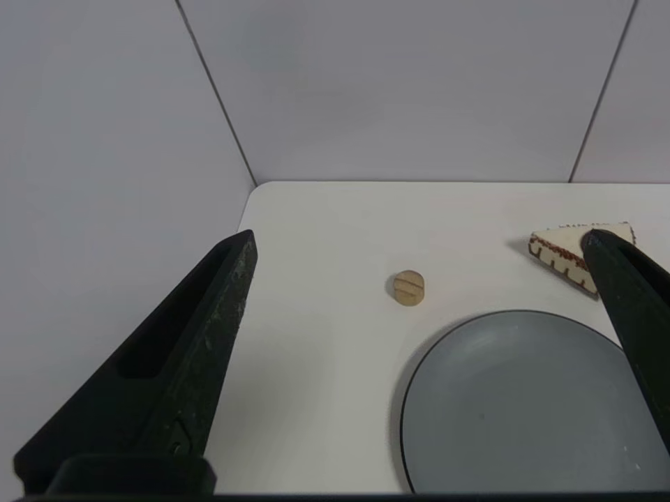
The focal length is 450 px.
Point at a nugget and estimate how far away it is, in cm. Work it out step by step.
Location: (410, 287)
Endpoints: (408, 270), (408, 305)
Apparent size = 305 − 270 = 35 px
Real size ≈ 3.6 cm
Distance from the camera = focal length × real size ÷ apparent size = 450 × 3.6 ÷ 35 = 46.3 cm
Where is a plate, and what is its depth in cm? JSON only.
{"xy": [481, 445], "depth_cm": 37.8}
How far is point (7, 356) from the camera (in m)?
0.278
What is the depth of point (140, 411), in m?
0.066
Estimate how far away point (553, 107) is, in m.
0.476
